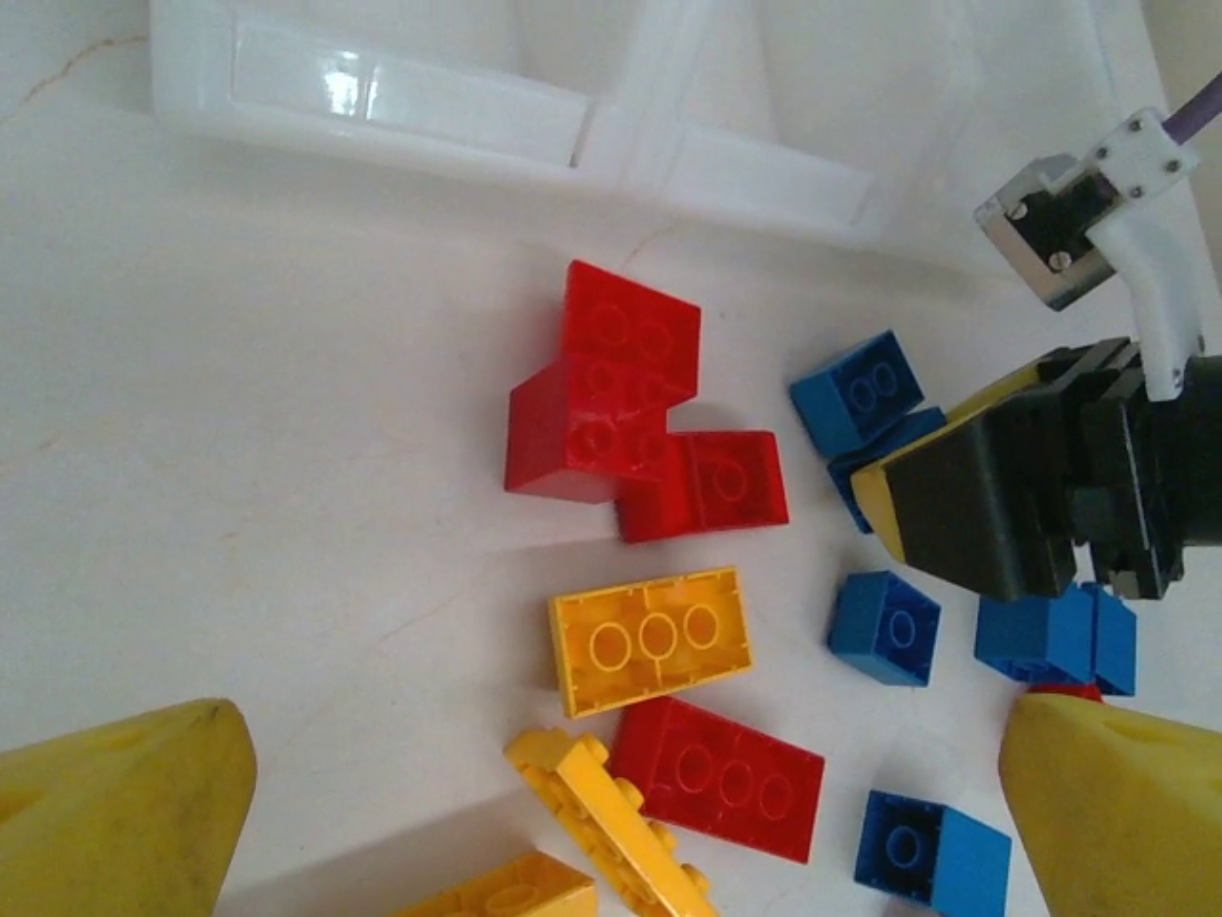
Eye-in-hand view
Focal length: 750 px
- I'm about to grab the red lego at (716,774). How wide is it? Tell me briefly.
- Looks like 0.031 m.
- How broad is the yellow lego at (650,640)? Tell me briefly.
- Maybe 0.032 m.
